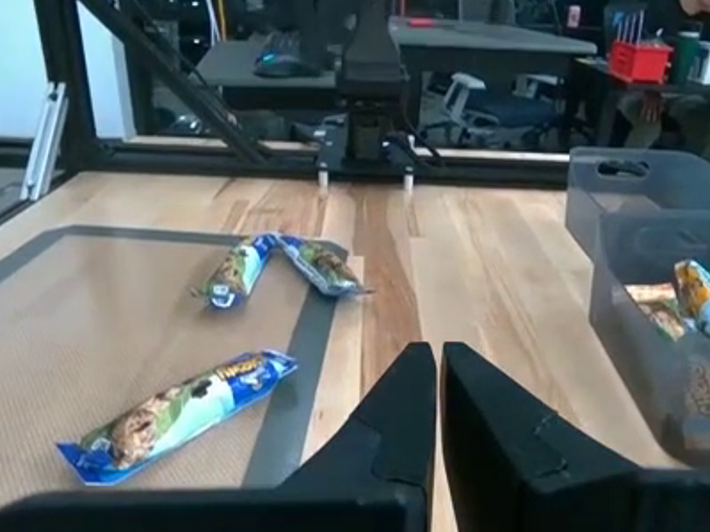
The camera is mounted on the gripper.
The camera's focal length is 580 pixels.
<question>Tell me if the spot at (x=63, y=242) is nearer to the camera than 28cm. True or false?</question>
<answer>false</answer>
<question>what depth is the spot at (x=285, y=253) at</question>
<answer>53.9cm, roughly.</answer>
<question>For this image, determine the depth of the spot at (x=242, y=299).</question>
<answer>Estimated at 46.2cm.</answer>
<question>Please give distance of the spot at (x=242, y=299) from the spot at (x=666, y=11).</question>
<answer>I'd say 342.5cm.</answer>
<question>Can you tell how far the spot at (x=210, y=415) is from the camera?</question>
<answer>Depth: 32.7cm.</answer>
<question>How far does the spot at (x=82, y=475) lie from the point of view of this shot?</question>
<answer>It's 28.0cm away.</answer>
